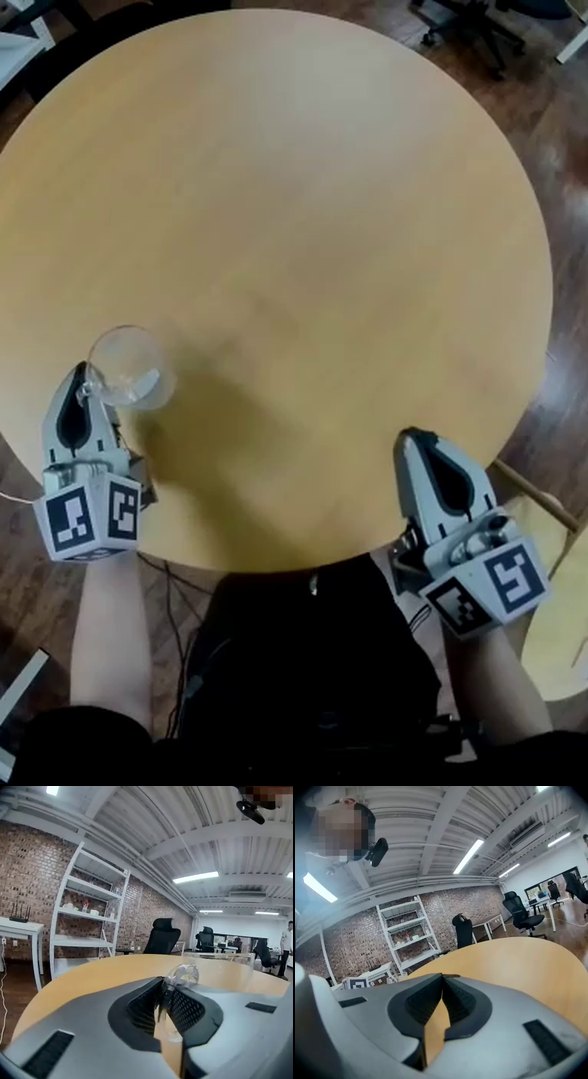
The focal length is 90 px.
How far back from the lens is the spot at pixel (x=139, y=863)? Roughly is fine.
2.1 meters
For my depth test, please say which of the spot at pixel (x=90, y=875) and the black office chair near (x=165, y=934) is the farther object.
the spot at pixel (x=90, y=875)
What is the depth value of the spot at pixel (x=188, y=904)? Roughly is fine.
4.4 meters
